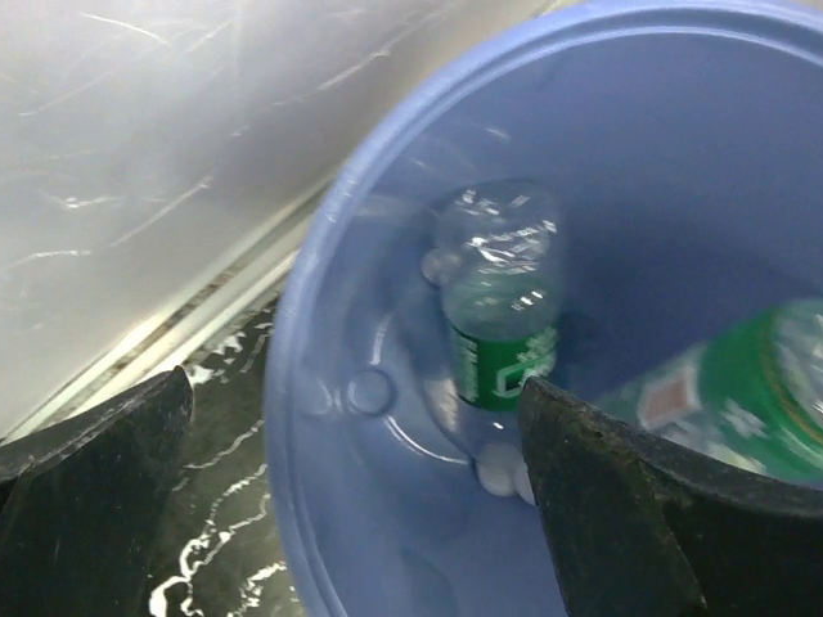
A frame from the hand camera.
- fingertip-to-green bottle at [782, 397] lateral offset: 5.9 in right
